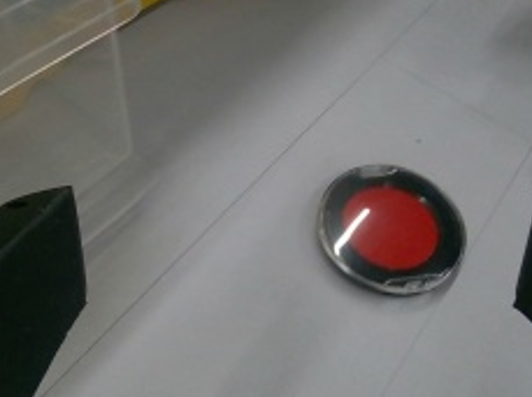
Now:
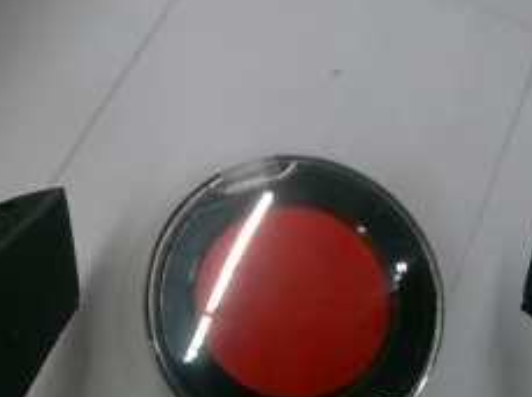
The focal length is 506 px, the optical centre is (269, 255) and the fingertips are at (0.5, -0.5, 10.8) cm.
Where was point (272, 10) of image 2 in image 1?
[388, 108]
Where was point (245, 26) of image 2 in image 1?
[374, 112]
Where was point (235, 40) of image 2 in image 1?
[368, 117]
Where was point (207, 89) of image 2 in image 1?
[352, 136]
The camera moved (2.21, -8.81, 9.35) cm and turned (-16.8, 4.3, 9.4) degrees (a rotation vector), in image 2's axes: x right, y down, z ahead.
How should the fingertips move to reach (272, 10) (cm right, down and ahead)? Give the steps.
In image 1: (388, 108)
Lens distortion: small
Corrected for the turn = (388, 108) rotated by (16.8, -4.3, -9.4) degrees = (321, -87)
Disparity in y = -87 - 10 = -97 px
Pixels from centre = -87 - 255 = -342 px
Depth = (focal length · move down - pixels from centre · move ahead) / disparity = (506 · (-8.81) - (-342) · 9.35) / (-97) = (-4457.86 - (-3197.7)) / (-97) = -1260.16 / (-97) = 13.0 cm
Right of the camera = (x - centre x) · depth / focal length = (272 - 269) · 13.0 / 506 = 0.1 cm
Down from the camera = (y - centre y) · depth / focal length = (10 - 255) · 13.0 / 506 = -6.3 cm
From the fingertips = (right, down, depth) - fingertips = (0.1, -6.3, 13.0) - (0.5, -0.5, 10.8) = (-0.4, -5.8, 2.2) cm
Between the fingers? no
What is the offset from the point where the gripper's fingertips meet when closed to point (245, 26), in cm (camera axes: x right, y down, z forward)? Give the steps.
In image 1: (374, 112)
Lens distortion: small
Corrected for the turn = (374, 112) rotated by (16.8, -4.3, -9.4) degrees = (306, -80)
Disparity in y = -80 - 26 = -106 px
Pixels from centre = -80 - 255 = -335 px
Depth = (focal length · move down - pixels from centre · move ahead) / disparity = (506 · (-8.81) - (-335) · 9.35) / (-106) = (-4457.86 - (-3132.25)) / (-106) = -1325.61 / (-106) = 12.5 cm
Right of the camera = (x - centre x) · depth / focal length = (245 - 269) · 12.5 / 506 = -0.6 cm
Down from the camera = (y - centre y) · depth / focal length = (26 - 255) · 12.5 / 506 = -5.7 cm
From the fingertips = (right, down, depth) - fingertips = (-0.6, -5.7, 12.5) - (0.5, -0.5, 10.8) = (-1.1, -5.2, 1.7) cm
Between the fingers? no
